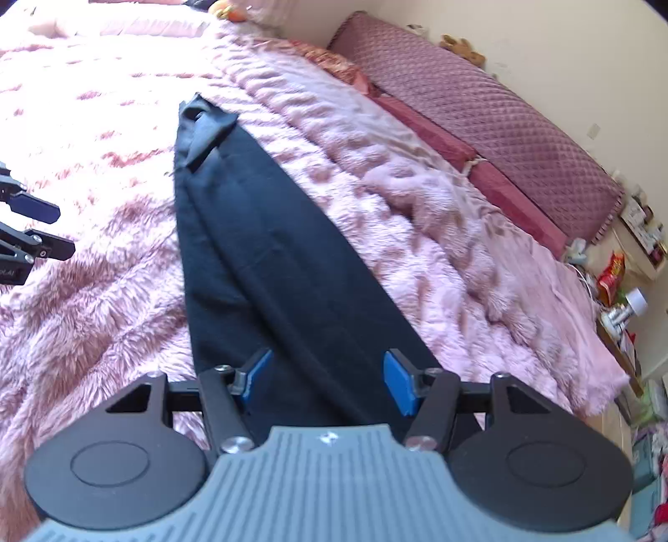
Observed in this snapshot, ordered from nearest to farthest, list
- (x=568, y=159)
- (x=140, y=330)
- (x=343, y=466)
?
1. (x=343, y=466)
2. (x=140, y=330)
3. (x=568, y=159)

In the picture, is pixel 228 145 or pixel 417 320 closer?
pixel 417 320

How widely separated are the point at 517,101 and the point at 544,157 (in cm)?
35.3

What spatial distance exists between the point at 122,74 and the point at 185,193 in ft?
1.72

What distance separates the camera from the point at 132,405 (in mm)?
69

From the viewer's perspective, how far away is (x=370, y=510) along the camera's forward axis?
38 mm

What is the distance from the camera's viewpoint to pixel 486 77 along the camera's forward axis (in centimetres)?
132.1

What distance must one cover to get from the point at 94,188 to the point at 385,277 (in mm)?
370

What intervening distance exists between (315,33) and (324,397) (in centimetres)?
213.5

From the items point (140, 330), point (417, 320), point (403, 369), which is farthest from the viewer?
point (417, 320)

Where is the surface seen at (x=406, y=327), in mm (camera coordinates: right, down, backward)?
(78, 51, -317)

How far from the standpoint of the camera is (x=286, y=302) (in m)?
0.28

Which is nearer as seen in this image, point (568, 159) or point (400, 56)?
point (568, 159)

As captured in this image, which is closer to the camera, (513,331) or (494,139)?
(513,331)

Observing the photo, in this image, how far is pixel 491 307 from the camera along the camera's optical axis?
45.0cm

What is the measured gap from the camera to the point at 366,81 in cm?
148.0

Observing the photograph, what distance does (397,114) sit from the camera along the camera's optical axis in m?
1.32

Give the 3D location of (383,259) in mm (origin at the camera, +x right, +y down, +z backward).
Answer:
(68, -26, -404)

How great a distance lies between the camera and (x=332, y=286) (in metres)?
0.32

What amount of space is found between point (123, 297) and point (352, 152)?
50.1cm

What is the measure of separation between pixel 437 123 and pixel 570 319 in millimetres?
1359

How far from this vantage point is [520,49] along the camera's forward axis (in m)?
1.25

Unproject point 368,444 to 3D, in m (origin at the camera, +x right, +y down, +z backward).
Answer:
(0.007, 0.033, -0.055)
